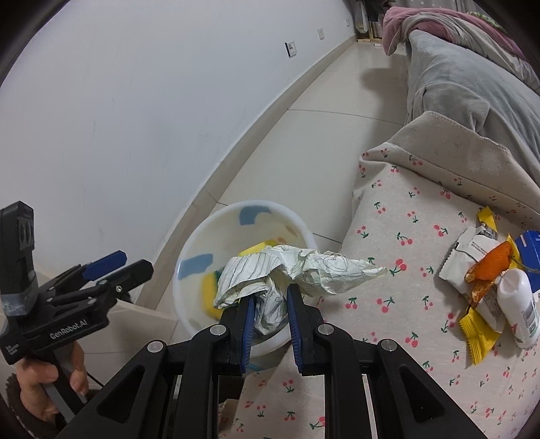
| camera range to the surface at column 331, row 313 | 166 millimetres |
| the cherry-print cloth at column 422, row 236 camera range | 165 millimetres |
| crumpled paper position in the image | column 304, row 270 |
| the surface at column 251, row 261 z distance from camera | 120 millimetres |
